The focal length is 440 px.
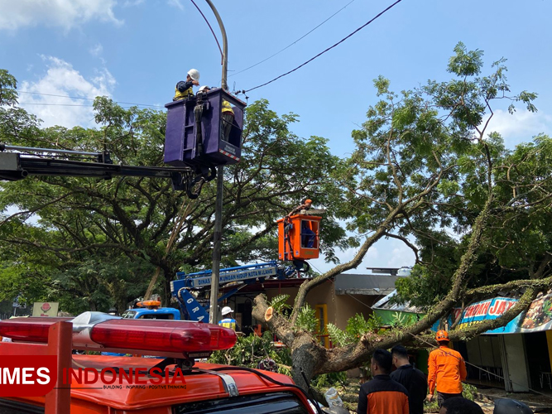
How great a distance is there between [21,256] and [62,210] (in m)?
4.71

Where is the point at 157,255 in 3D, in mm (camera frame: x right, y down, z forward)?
(-4706, 1922, 17511)

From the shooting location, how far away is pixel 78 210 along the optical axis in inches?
709

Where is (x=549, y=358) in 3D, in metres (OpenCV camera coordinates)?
(7.64, 4.24, 12.58)

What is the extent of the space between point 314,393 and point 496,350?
28.9 feet

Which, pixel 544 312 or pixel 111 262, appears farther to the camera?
pixel 111 262

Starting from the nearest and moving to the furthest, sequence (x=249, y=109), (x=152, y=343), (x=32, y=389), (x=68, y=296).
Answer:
(x=32, y=389), (x=152, y=343), (x=249, y=109), (x=68, y=296)

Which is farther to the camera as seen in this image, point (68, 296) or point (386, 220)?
point (68, 296)

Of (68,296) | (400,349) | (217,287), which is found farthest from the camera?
(68,296)

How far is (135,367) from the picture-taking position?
2479mm

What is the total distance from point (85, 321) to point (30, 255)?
19713 mm

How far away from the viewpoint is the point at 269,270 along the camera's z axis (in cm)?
1359

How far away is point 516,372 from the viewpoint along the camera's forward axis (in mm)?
12978

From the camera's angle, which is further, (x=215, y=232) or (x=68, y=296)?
(x=68, y=296)

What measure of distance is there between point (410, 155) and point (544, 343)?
22.9 ft

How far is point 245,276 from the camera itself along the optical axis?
13395 millimetres

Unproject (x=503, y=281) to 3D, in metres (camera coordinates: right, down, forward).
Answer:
(6.79, 2.24, 13.43)

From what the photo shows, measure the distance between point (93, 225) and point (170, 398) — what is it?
76.4 ft

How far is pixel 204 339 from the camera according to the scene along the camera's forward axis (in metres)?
2.16

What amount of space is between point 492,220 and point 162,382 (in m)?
10.2

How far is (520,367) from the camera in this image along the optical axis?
13.0m

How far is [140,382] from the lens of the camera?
207 centimetres

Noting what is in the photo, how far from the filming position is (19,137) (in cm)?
1344
